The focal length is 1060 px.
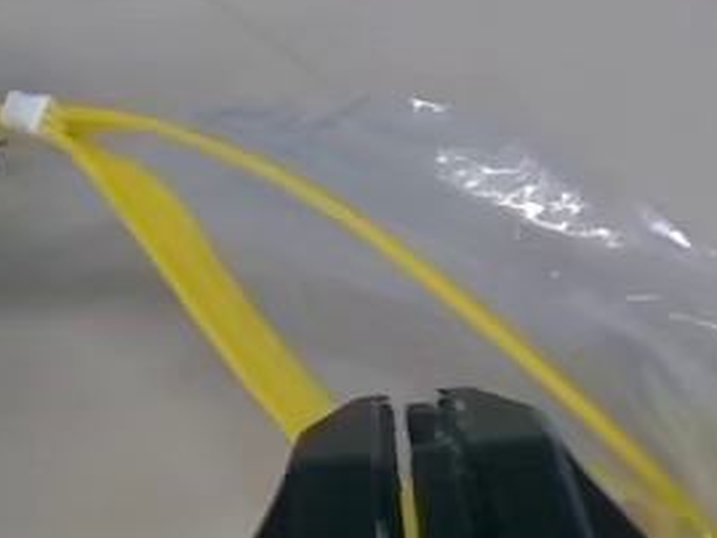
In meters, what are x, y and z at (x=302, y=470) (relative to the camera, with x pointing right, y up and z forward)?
(-0.004, -0.015, 0.078)

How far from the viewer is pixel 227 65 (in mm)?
348

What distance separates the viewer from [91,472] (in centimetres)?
21.0

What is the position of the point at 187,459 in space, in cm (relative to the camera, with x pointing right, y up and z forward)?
(-3.5, -3.9, 21.5)

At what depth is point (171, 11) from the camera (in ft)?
1.23

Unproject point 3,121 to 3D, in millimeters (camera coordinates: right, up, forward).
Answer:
(-63, 26, 187)

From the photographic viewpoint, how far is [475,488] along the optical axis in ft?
0.25

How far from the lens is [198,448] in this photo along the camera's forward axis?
0.22m

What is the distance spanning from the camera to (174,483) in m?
0.21

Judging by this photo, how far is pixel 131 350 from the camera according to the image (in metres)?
0.24

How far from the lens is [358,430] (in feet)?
0.28

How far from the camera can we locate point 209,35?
36.3 cm
